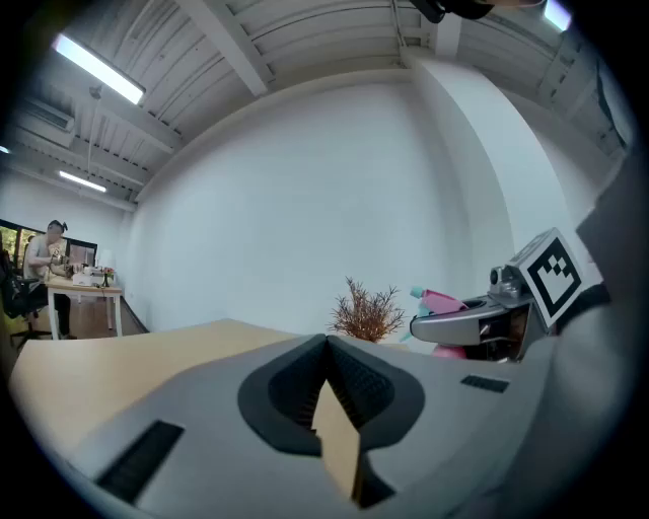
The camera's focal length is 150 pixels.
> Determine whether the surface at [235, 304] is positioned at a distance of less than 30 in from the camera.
no
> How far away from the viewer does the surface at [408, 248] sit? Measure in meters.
Looks like 0.668 m.
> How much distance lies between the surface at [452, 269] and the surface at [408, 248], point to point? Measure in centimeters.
roughly 24.0 cm
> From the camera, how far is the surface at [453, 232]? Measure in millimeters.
About 612 mm from the camera.
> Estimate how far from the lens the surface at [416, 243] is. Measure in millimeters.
660 mm from the camera.
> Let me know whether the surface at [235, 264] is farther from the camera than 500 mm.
yes
